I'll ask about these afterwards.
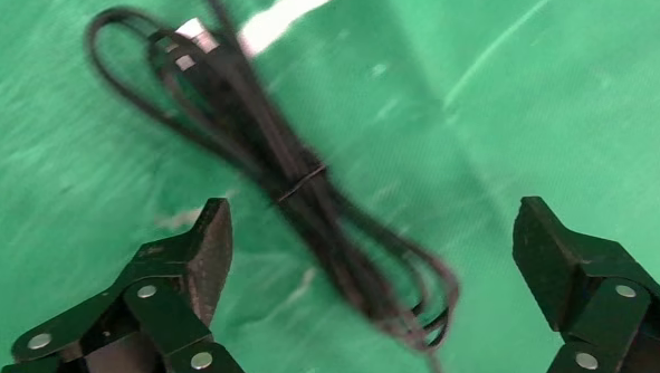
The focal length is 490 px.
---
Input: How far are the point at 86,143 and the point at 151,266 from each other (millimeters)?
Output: 44 mm
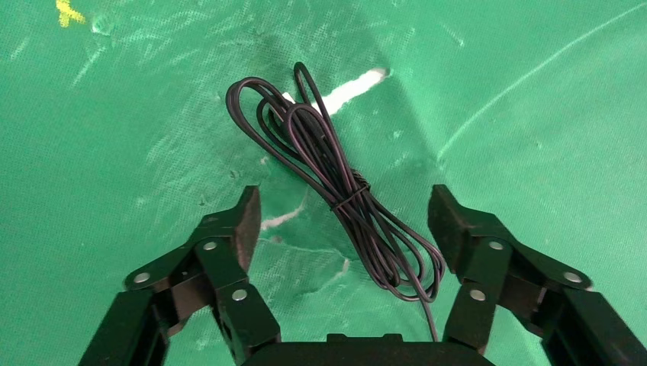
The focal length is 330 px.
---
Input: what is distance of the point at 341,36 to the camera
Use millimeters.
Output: 147 mm
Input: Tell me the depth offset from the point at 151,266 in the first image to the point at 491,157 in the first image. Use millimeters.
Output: 31 mm
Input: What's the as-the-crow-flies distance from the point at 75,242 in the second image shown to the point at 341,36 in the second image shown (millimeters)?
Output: 144 mm
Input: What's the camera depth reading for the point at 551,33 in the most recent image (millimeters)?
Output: 155 mm
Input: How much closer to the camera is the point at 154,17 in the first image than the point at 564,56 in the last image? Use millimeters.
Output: 23 mm
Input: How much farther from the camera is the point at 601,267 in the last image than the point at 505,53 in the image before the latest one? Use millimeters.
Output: 28 mm
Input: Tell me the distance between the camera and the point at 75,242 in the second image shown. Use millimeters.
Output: 139 mm
